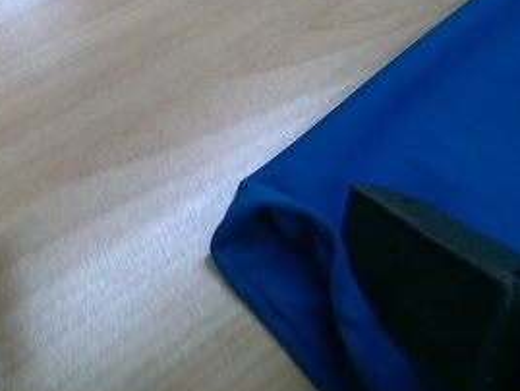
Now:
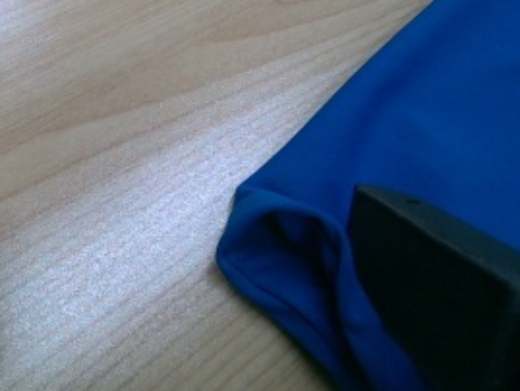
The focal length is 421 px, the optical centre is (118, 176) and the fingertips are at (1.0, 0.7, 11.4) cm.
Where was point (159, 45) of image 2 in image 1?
[184, 81]
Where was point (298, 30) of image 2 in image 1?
[333, 58]
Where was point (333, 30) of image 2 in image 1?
[372, 56]
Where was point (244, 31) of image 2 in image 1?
[274, 62]
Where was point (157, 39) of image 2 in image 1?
[182, 75]
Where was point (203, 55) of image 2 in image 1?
[231, 90]
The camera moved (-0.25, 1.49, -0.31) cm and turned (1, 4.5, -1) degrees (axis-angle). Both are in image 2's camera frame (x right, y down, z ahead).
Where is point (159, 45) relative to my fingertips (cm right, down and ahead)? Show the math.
Match in image 1: (184, 81)
Lens distortion: small
Without the rotation = (184, 81) rotated by (-1, -4.5, 1) degrees = (152, 90)
Parallax in y = 90 - 45 = 45 px
Pixels from centre = 90 - 176 = -86 px
Depth = (focal length * move down - pixels from centre * move ahead) / parallax = (421 * 1.49 - (-86) * (-0.31)) / 45 = (627.29 - 26.66) / 45 = 600.63 / 45 = 13.3 cm
Right of the camera = (x - centre x) * depth / focal length = (159 - 118) * 13.3 / 421 = 1.3 cm
Down from the camera = (y - centre y) * depth / focal length = (45 - 176) * 13.3 / 421 = -4.1 cm
From the fingertips = (right, down, depth) - fingertips = (1.3, -4.1, 13.3) - (1.0, 0.7, 11.4) = (0.3, -4.8, 1.9) cm
If I closed now, would that point be between the fingertips? no
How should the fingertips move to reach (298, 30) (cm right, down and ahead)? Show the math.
Match in image 1: (333, 58)
Lens distortion: small
Without the rotation = (333, 58) rotated by (-1, -4.5, 1) degrees = (294, 73)
Parallax in y = 73 - 30 = 43 px
Pixels from centre = 73 - 176 = -103 px
Depth = (focal length * move down - pixels from centre * move ahead) / parallax = (421 * 1.49 - (-103) * (-0.31)) / 43 = (627.29 - 31.93) / 43 = 595.36 / 43 = 13.8 cm
Right of the camera = (x - centre x) * depth / focal length = (298 - 118) * 13.8 / 421 = 5.9 cm
Down from the camera = (y - centre y) * depth / focal length = (30 - 176) * 13.8 / 421 = -4.8 cm
From the fingertips = (right, down, depth) - fingertips = (5.9, -4.8, 13.8) - (1.0, 0.7, 11.4) = (4.9, -5.5, 2.4) cm
If I closed now, would that point be between the fingertips? no
